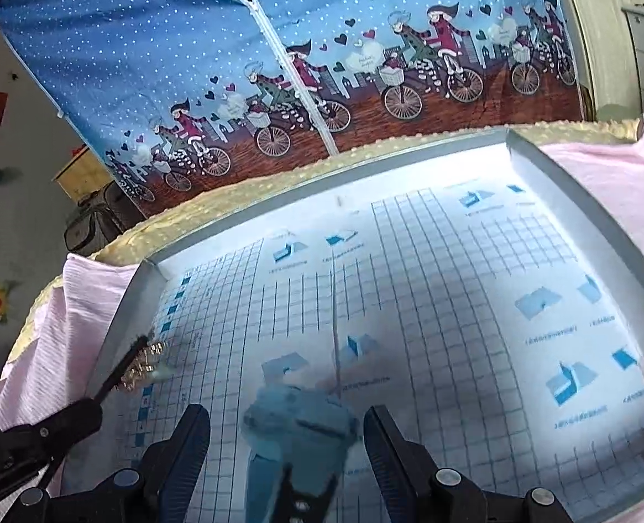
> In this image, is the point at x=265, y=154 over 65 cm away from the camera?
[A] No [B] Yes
B
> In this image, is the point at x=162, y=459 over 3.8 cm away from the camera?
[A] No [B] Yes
B
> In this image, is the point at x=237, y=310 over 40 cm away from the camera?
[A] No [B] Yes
A
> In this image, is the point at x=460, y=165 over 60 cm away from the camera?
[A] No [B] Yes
A
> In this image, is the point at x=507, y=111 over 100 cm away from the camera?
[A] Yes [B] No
B
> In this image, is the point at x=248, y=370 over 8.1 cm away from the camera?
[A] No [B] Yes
B
